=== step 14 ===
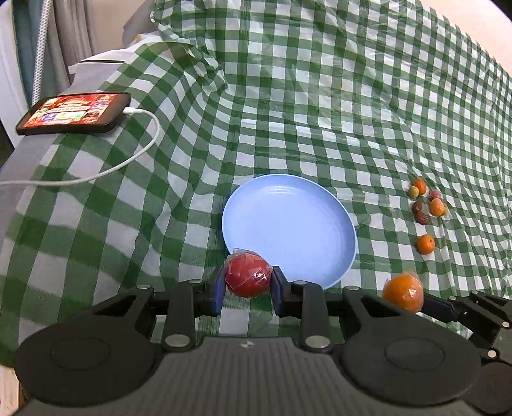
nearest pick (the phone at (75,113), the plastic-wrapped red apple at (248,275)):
The plastic-wrapped red apple
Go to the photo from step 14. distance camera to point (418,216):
39 centimetres
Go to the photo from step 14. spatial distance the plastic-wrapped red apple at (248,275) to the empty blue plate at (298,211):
25 centimetres
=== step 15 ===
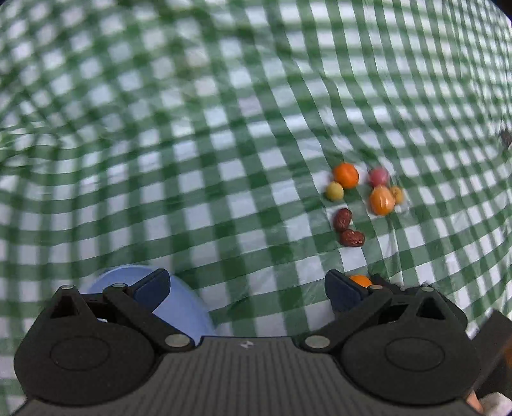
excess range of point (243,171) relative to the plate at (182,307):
8 centimetres
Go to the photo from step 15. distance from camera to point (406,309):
7 centimetres
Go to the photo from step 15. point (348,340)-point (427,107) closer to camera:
Point (348,340)
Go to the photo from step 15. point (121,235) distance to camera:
31 centimetres
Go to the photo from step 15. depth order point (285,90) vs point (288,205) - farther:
Point (285,90)
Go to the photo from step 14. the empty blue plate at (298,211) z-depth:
37 centimetres
